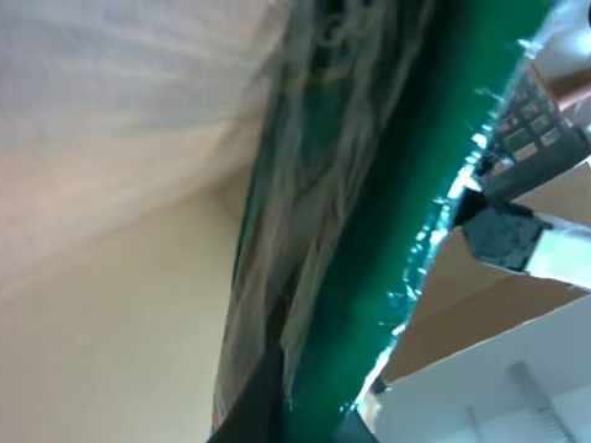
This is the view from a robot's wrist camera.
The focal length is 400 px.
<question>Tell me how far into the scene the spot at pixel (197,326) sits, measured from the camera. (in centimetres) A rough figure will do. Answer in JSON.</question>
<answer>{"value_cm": 79}</answer>
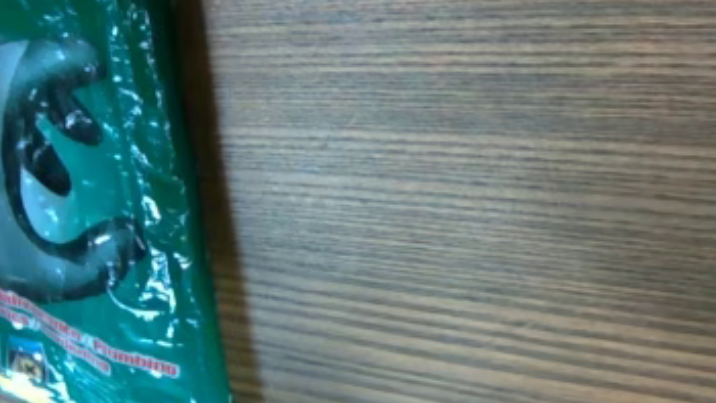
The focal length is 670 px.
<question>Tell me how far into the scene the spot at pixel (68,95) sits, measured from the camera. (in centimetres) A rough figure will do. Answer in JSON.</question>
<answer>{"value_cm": 17}</answer>
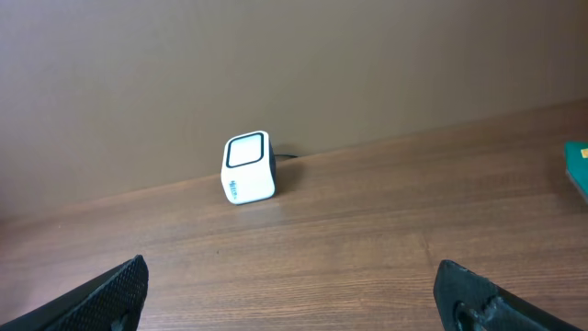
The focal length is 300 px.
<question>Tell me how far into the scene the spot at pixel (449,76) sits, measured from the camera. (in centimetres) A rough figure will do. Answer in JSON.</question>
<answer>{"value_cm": 55}</answer>
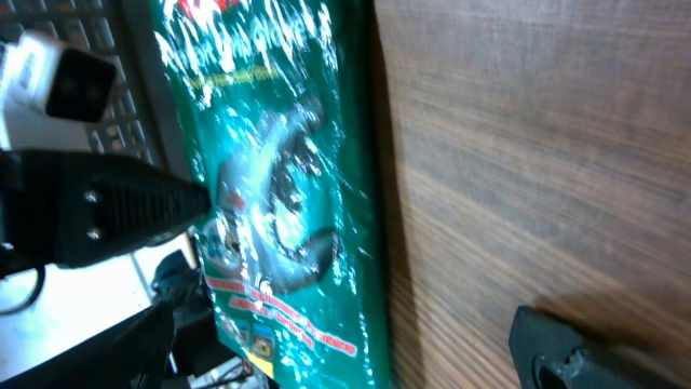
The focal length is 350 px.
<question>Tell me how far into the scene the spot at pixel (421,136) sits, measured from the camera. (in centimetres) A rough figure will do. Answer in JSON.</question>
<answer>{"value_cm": 11}</answer>
